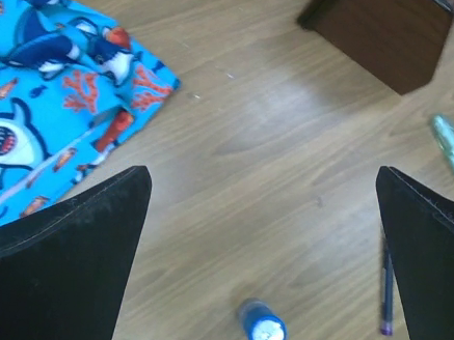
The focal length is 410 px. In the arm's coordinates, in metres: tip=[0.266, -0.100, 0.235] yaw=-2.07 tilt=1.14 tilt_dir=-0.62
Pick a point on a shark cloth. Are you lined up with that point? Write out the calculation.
Shark cloth: at (53, 85)
Where the gripper would land, going straight down: (210, 205)
Error right in the picture ≈ -0.135 m
Error up in the picture ≈ 0.096 m
Picture right, in the arm's axes = (cos(yaw), sin(yaw)) = (cos(-2.07), sin(-2.07)) = (-0.479, -0.878)
Picture up, in the arm's axes = (-sin(yaw), cos(yaw)) = (0.878, -0.479)
Move = error right · picture right + error up · picture up = -0.135 · (-0.479, -0.878) + 0.096 · (0.878, -0.479) = (0.149, 0.073) m
Target = tip + move = (0.266, -0.100) + (0.149, 0.073) = (0.415, -0.027) m
Distance to move = √(0.149² + 0.073²) = 0.166 m
Lined up (within 0.02 m)? 0.166 ≥ 0.02, so no
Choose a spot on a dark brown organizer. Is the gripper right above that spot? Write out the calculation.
Dark brown organizer: at (388, 20)
Where the gripper would land, going straight down: (210, 205)
Error right in the picture ≈ 0.133 m
Error up in the picture ≈ 0.149 m
Picture right, in the arm's axes = (cos(yaw), sin(yaw)) = (cos(-2.07), sin(-2.07)) = (-0.479, -0.878)
Picture up, in the arm's axes = (-sin(yaw), cos(yaw)) = (0.878, -0.479)
Move = error right · picture right + error up · picture up = 0.133 · (-0.479, -0.878) + 0.149 · (0.878, -0.479) = (0.067, -0.188) m
Target = tip + move = (0.266, -0.100) + (0.067, -0.188) = (0.333, -0.288) m
Distance to move = √(0.067² + (-0.188)²) = 0.200 m
Lined up (within 0.02 m)? 0.200 ≥ 0.02, so no
